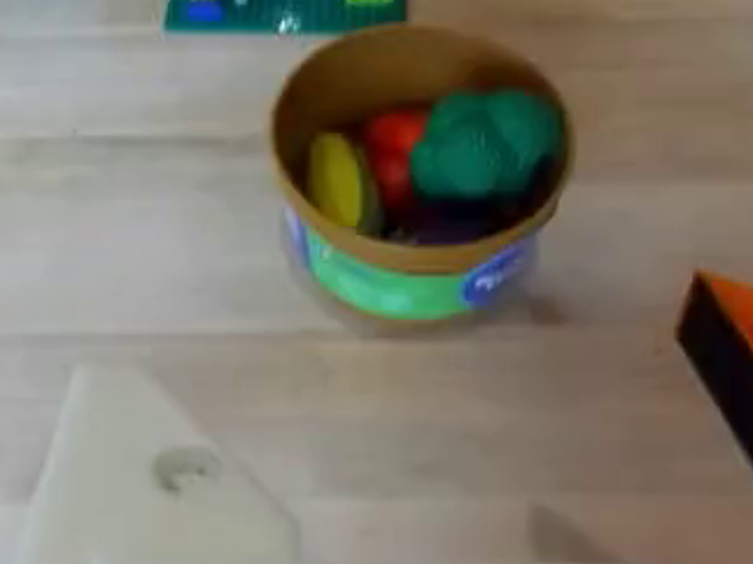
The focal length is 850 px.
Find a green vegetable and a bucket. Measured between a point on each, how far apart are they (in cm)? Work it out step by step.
Green vegetable: pixel (493, 138), depth ≈ 38.5 cm
Bucket: pixel (418, 185), depth ≈ 41.0 cm
Difference across the image ≈ 3.6 cm
Depth difference = 41.0 − 38.5 = 2.5 cm
Straight-line distance = √(difference across the image² + depth difference²) = √(3.6² + 2.5²) = 4.4 cm
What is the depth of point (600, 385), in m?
0.430
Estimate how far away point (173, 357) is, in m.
0.450
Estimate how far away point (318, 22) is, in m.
0.574
